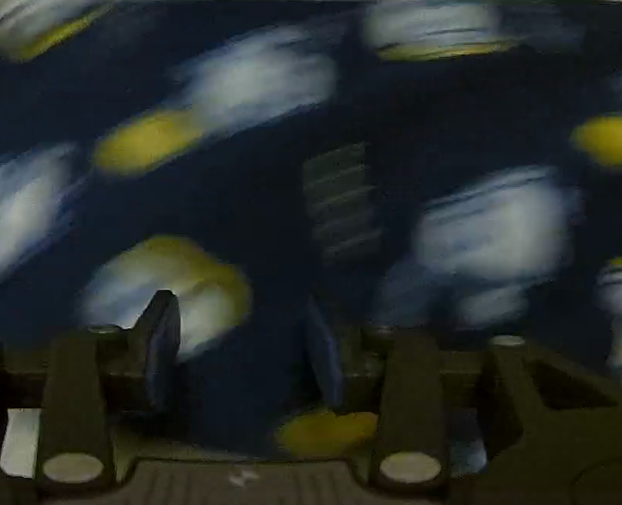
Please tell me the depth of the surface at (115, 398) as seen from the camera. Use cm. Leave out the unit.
10.1
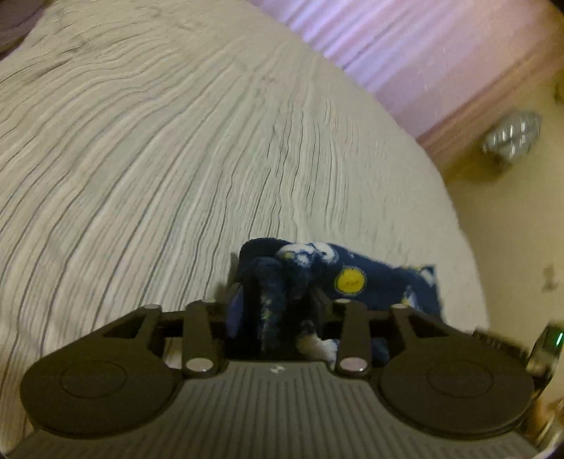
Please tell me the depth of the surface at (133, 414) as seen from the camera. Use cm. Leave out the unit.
4.4
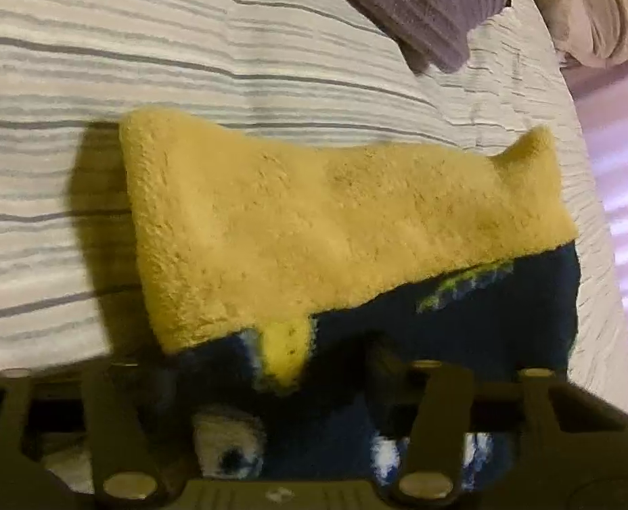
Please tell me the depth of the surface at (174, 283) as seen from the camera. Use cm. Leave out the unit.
11.3
